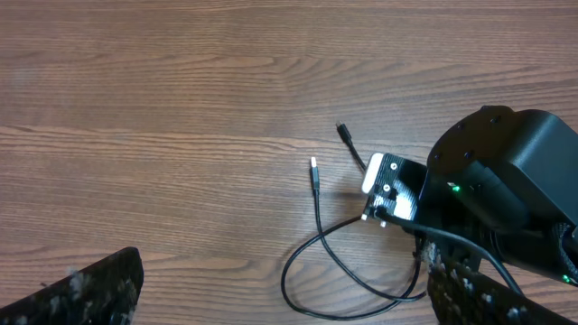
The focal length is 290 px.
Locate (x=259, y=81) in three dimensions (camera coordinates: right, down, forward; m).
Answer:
(-0.044, -0.117, 0.422)

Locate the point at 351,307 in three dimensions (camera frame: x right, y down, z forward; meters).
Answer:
(0.074, 0.173, 0.350)

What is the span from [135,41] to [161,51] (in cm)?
4.7

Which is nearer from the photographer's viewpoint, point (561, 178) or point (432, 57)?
point (561, 178)

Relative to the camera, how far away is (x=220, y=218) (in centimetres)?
38.1

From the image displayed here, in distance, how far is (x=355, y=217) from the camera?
0.373 metres

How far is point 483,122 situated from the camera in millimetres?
180

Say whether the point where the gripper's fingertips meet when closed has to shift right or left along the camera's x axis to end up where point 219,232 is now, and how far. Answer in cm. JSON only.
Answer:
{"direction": "left", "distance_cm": 8.9}

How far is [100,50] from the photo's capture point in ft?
1.470

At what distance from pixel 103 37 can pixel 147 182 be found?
25.0 centimetres

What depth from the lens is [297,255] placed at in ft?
1.201

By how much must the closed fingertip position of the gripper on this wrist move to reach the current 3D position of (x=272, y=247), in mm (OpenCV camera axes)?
(-21, 73, 274)

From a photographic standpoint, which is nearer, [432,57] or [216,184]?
[216,184]

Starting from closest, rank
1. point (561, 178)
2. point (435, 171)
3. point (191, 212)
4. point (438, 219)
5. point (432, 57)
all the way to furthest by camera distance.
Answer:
point (561, 178) → point (435, 171) → point (438, 219) → point (191, 212) → point (432, 57)

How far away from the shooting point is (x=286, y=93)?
0.416 metres

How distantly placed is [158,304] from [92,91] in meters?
0.319

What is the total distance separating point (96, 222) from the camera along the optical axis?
0.388 m

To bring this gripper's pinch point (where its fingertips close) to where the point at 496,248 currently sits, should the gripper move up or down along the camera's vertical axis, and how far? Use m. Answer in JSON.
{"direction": "down", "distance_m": 0.029}

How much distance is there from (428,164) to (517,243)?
0.257 feet

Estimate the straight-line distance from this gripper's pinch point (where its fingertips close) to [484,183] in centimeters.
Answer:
13.3

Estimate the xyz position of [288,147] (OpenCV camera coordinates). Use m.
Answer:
(-0.002, -0.021, 0.398)

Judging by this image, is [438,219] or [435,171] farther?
[438,219]

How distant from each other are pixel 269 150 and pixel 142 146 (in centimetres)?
17.9

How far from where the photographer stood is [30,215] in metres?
0.394

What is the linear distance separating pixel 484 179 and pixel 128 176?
1.332ft

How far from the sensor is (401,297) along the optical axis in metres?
0.346

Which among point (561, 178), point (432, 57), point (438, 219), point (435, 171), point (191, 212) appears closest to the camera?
point (561, 178)
